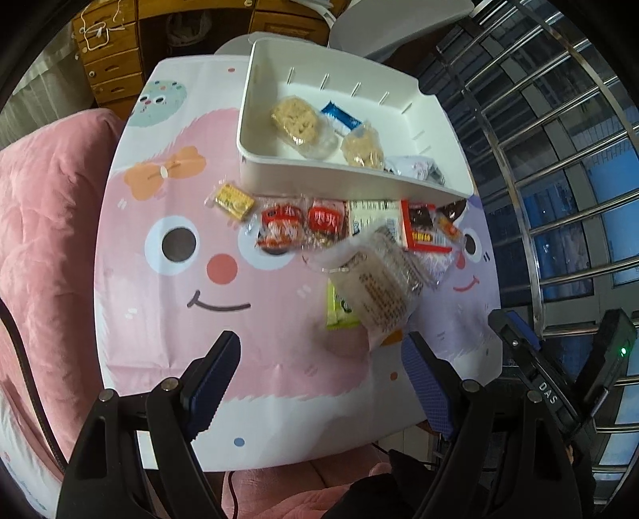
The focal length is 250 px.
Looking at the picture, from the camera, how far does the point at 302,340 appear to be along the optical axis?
10.63 inches

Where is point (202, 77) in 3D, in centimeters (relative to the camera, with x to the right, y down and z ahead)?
(-19.4, -32.5, 28.3)

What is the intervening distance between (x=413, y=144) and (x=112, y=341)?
552 mm

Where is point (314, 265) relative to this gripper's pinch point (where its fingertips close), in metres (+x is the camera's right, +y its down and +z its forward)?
(-0.004, -0.041, 0.120)

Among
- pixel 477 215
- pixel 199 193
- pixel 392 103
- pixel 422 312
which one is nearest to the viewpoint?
pixel 199 193

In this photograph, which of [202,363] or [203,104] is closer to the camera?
[202,363]

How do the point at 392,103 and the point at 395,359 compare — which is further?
the point at 392,103

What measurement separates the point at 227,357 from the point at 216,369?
0.01 meters

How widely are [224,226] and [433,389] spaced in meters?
0.26

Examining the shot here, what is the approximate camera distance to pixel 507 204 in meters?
0.46

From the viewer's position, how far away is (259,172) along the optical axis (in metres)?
0.22

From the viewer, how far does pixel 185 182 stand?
0.26 metres

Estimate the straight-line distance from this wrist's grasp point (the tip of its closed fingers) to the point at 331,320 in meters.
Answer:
0.15

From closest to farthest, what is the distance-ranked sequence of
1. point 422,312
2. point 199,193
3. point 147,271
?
1. point 147,271
2. point 199,193
3. point 422,312

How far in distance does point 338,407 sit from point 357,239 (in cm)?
20.2

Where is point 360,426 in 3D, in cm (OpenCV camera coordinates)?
(5.6, 20.5, 27.3)

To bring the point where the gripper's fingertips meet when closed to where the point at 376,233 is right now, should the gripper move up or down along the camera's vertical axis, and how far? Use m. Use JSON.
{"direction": "up", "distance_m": 0.076}

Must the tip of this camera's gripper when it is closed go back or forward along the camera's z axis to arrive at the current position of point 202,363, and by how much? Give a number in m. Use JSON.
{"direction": "back", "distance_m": 0.044}

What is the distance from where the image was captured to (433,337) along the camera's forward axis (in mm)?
331

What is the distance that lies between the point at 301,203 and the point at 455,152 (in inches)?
10.34

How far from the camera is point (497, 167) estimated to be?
45.9cm

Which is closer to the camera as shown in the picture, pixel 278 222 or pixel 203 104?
pixel 278 222

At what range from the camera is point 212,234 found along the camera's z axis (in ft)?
0.84

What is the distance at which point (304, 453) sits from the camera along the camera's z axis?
245 millimetres

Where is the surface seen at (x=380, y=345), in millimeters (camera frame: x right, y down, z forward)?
(71, 85, 267)

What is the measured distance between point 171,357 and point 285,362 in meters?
0.13

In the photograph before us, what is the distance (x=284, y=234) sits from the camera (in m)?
0.25
